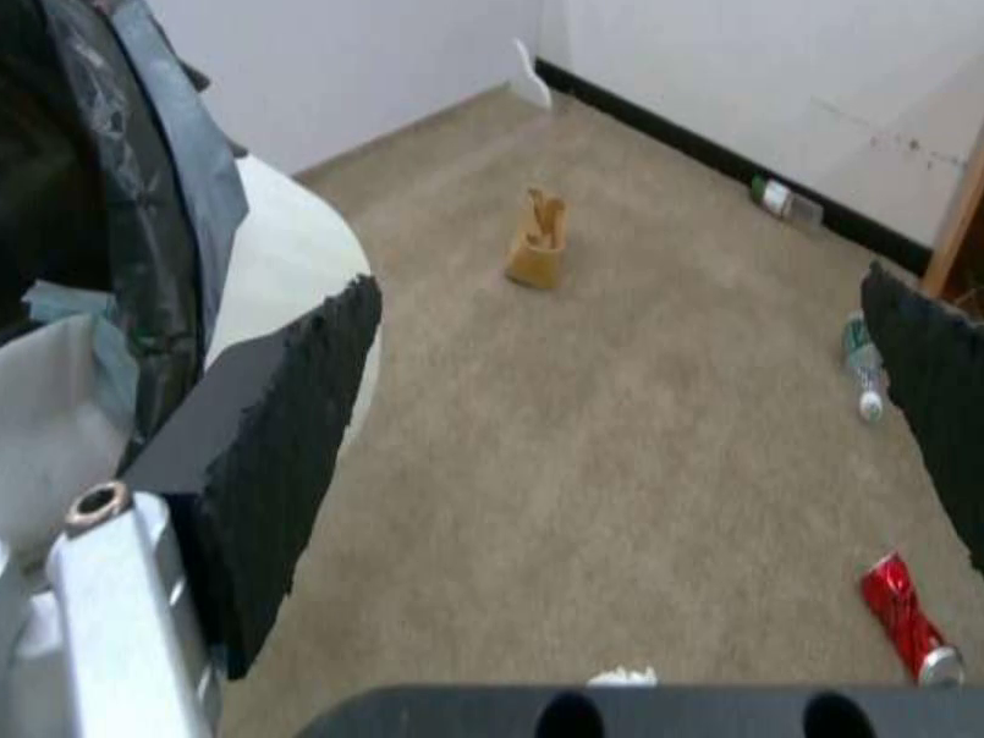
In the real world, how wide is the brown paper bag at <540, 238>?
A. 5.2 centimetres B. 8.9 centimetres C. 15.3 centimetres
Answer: B
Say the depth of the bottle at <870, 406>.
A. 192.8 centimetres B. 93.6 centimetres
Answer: B
